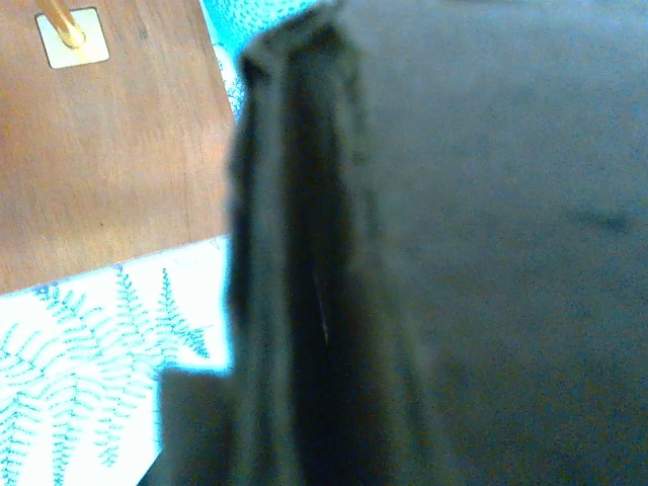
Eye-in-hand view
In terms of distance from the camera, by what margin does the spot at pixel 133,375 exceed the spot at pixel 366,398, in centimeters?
11.3 centimetres.
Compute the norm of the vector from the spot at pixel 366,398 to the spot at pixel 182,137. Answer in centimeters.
15.5 centimetres
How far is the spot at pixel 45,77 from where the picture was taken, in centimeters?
Close to 17.4 centimetres.
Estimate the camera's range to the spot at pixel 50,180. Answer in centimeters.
17.1 centimetres, roughly.
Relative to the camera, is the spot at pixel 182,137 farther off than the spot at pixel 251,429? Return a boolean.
true
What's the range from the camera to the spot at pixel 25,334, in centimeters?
Approximately 18.0 centimetres.
